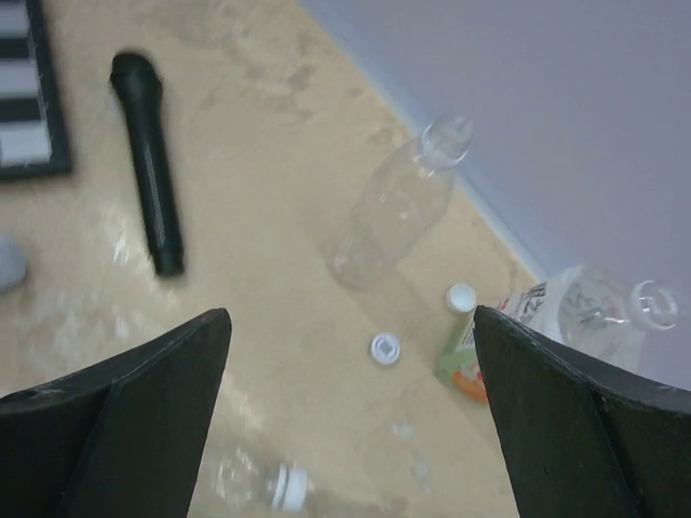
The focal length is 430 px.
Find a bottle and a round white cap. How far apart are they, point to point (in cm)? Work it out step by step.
Bottle: at (380, 227), depth ≈ 38.0 cm
Round white cap: at (384, 350), depth ≈ 40.9 cm
Gap in the image plane ≈ 11.6 cm
Depth gap = 40.9 − 38.0 = 2.9 cm
Straight-line distance = √(gap in the image plane² + depth gap²) = √(11.6² + 2.9²) = 12.0 cm
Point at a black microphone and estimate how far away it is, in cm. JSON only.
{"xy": [137, 86], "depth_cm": 40.1}
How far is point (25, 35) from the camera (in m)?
0.409
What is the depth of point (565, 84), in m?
0.399
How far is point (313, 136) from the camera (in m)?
0.489
